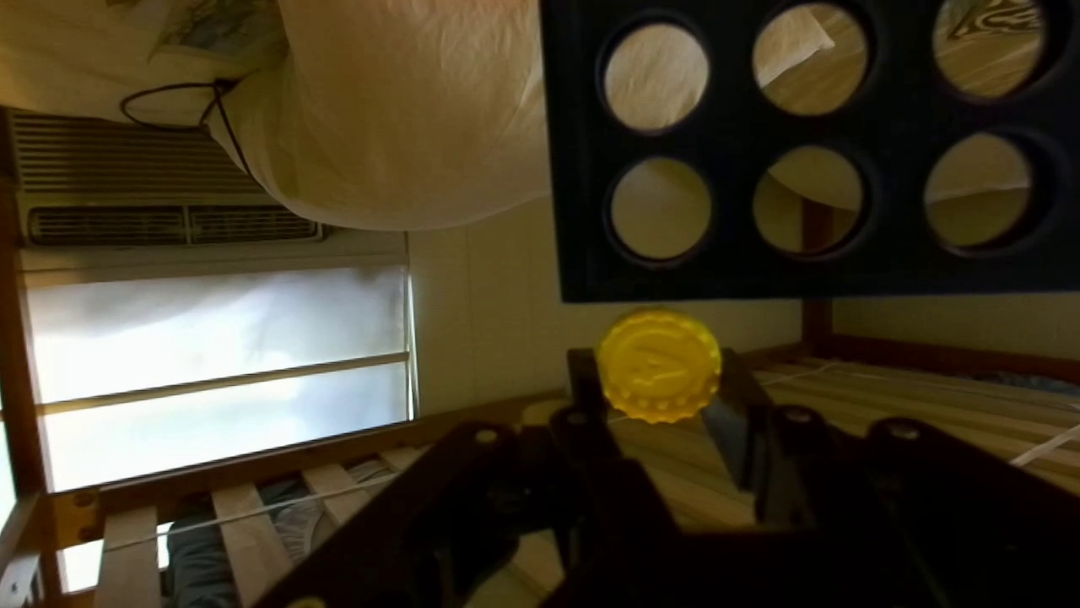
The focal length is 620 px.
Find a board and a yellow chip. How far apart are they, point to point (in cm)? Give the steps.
Board: pixel (734, 153), depth ≈ 14.0 cm
Yellow chip: pixel (657, 365), depth ≈ 15.7 cm
Gap in the image plane ≈ 5.2 cm
Depth gap = 15.7 − 14.0 = 1.7 cm
Straight-line distance = √(gap in the image plane² + depth gap²) = √(5.2² + 1.7²) = 5.5 cm
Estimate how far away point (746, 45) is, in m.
0.136
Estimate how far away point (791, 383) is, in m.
1.635
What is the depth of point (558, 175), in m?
0.149
